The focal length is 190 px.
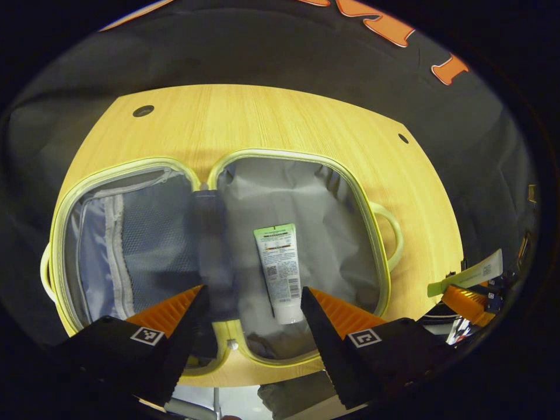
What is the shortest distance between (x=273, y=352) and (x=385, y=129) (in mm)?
803

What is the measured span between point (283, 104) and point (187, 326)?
0.55 m

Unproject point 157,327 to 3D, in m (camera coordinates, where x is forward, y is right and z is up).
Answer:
(0.066, -0.064, -0.074)

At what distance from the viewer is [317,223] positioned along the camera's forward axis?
0.974ft

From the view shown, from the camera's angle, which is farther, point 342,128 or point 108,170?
point 342,128

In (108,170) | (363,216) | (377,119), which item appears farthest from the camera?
(377,119)

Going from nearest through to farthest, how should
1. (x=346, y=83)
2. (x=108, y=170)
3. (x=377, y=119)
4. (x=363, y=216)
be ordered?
(x=108, y=170) → (x=363, y=216) → (x=346, y=83) → (x=377, y=119)

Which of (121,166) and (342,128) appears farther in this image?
(342,128)

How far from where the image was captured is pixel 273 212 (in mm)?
285

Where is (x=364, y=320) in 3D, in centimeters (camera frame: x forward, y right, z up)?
(8.7, 5.4, -7.5)

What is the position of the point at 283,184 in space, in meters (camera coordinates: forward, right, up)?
(0.300, 0.006, 0.047)

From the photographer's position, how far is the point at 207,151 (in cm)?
30.9

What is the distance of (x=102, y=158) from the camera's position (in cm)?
23.0

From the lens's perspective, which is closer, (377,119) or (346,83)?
(346,83)

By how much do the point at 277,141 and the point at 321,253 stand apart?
264 millimetres

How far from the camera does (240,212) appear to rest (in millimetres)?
268

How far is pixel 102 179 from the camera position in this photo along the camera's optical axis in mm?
167

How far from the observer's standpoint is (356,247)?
271mm

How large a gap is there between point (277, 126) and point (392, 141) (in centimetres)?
43.8

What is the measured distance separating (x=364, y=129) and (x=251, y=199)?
0.48m

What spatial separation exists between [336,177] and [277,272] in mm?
189

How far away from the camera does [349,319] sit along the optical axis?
90 millimetres

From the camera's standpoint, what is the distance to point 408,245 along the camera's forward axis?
360 millimetres
